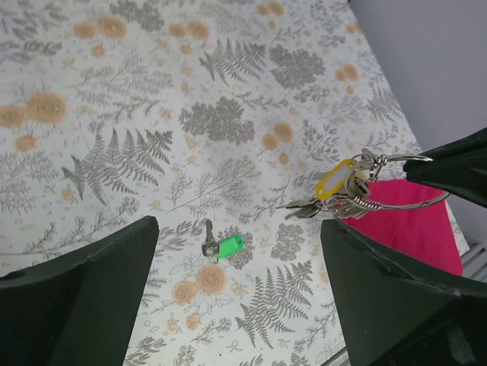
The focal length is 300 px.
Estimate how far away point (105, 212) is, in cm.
37.5
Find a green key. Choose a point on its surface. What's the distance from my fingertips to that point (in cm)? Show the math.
Where the fingertips would meet: at (237, 224), depth ~ 14.9 cm
Green key: at (233, 244), depth ~ 43.2 cm
Forward = object depth - fingertip depth = 43.2 - 14.9 = 28.3 cm
Right of the fingertips ~ -1.3 cm
Down from the fingertips ~ 6.5 cm
Straight-line distance = sqrt(forward**2 + right**2 + down**2) = sqrt(28.3**2 + (-1.3)**2 + 6.5**2) = 29.1 cm
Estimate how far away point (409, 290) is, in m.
0.072
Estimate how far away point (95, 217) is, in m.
0.368
